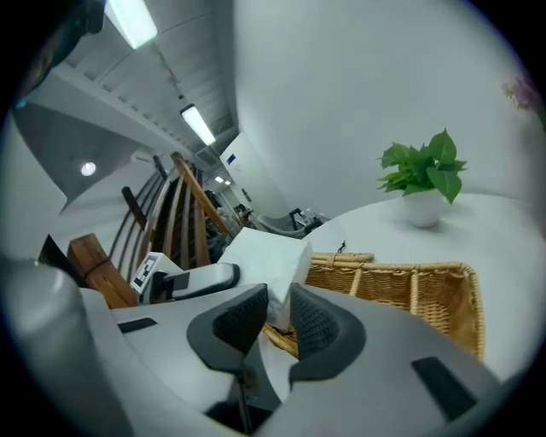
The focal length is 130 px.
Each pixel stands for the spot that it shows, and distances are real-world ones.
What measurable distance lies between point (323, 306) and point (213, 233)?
9.419 ft

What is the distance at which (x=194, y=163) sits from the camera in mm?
2994

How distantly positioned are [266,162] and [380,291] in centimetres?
226.6

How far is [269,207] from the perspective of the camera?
2906 mm

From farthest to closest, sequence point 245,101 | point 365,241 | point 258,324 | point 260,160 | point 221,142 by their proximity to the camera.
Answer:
point 221,142, point 260,160, point 245,101, point 365,241, point 258,324

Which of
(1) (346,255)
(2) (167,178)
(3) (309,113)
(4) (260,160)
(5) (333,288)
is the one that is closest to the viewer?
(1) (346,255)

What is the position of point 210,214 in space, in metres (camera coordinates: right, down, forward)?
(-1.259, -0.121, 2.347)

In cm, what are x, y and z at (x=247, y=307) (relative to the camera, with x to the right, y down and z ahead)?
(-1.9, 6.0, 7.9)

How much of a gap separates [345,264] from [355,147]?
57.1 centimetres

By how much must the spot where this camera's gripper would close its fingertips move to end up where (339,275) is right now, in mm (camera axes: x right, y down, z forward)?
(107, 32, 75)

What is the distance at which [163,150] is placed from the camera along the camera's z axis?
1.68m

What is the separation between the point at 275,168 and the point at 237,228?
6.517ft

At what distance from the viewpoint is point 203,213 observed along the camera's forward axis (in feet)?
7.30

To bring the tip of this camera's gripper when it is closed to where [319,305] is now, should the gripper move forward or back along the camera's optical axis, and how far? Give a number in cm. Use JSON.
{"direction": "back", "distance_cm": 3.9}

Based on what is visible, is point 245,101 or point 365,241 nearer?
point 365,241

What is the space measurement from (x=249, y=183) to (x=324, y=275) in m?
2.81

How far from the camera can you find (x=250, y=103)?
1135 millimetres

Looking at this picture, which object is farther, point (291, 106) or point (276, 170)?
point (276, 170)

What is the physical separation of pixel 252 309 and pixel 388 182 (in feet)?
1.06

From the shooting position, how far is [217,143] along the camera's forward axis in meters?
2.73

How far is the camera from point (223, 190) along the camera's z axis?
4.28 m

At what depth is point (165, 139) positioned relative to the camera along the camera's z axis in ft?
4.91

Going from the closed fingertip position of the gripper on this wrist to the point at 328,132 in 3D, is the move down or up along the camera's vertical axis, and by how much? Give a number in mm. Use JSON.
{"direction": "up", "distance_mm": 516}

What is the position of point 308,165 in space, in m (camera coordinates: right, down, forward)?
(0.264, -0.445, 0.968)

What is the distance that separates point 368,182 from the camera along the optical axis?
1.750 feet

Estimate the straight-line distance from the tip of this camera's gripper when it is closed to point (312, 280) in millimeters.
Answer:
162

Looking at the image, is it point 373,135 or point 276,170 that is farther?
point 276,170
